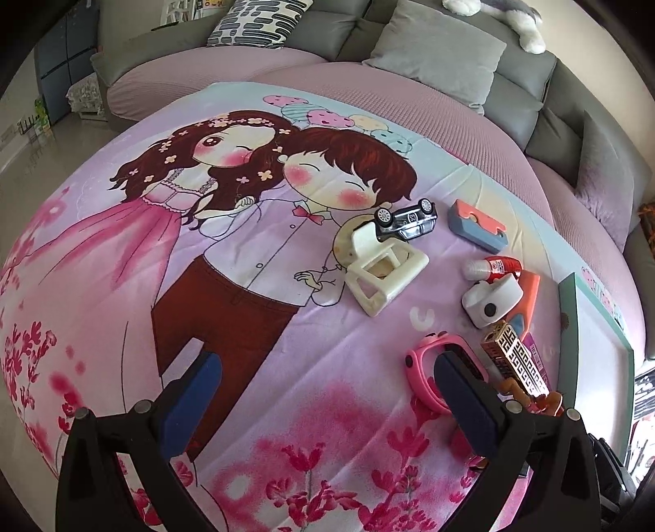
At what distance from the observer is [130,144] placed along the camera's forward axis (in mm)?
206

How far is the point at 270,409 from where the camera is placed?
125 mm

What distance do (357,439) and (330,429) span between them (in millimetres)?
18

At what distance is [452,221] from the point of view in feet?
0.715

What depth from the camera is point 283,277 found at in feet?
0.549

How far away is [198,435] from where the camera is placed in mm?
108

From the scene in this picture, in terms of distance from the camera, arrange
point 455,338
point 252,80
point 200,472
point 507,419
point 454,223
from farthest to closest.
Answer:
point 252,80, point 454,223, point 455,338, point 200,472, point 507,419

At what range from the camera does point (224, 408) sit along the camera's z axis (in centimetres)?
12.0

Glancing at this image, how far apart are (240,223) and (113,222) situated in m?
0.124

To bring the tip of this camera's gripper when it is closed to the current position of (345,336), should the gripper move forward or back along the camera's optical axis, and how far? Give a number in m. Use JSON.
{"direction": "forward", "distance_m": 0.024}

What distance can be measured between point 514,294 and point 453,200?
0.140 m

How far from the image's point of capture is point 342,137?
25.8 centimetres

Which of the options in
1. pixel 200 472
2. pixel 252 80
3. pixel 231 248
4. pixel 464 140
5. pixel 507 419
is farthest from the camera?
pixel 252 80

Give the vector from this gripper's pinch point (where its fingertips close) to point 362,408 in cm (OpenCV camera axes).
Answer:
(2.2, 4.0, 0.3)

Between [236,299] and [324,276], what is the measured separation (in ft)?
0.203

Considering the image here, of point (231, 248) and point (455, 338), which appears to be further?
point (231, 248)

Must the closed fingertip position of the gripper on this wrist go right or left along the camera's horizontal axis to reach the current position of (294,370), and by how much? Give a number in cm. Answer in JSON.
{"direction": "left", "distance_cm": 1.8}

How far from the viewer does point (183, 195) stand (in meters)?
0.185

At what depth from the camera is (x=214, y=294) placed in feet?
0.495

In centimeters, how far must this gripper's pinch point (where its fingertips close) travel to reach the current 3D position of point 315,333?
2.3

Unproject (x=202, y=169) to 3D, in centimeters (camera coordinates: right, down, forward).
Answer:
(-11.8, -10.7, 20.1)

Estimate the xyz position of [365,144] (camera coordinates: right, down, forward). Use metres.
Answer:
(0.046, -0.160, 0.260)

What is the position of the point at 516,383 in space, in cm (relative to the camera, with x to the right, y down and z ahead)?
(12.6, 6.8, 12.2)

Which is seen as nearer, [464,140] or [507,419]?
[507,419]

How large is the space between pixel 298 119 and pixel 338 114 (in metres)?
0.067

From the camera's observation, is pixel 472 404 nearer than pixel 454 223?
Yes

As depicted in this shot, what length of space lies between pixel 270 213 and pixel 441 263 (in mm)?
149
